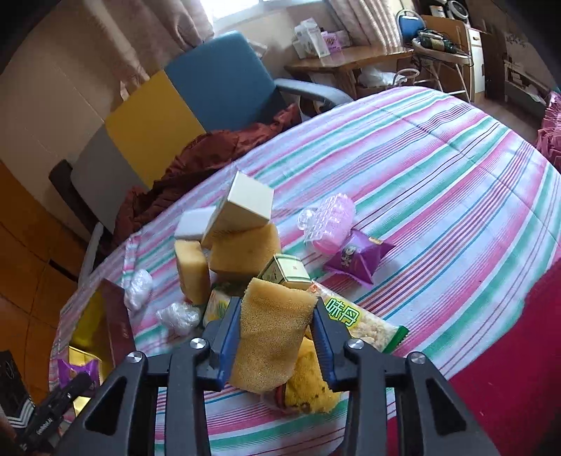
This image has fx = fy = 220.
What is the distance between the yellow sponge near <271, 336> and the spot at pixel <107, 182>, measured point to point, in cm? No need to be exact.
Around 113 centimetres.
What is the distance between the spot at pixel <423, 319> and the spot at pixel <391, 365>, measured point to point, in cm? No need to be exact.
Around 13 centimetres.
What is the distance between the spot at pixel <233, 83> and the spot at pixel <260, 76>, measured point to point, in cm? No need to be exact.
Around 12 centimetres.
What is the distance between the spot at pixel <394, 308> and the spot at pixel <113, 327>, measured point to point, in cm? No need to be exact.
Around 39 centimetres.
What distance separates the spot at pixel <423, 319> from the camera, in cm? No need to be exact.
Around 15 centimetres.
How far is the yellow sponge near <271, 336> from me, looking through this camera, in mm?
Roughly 106 millimetres from the viewpoint.
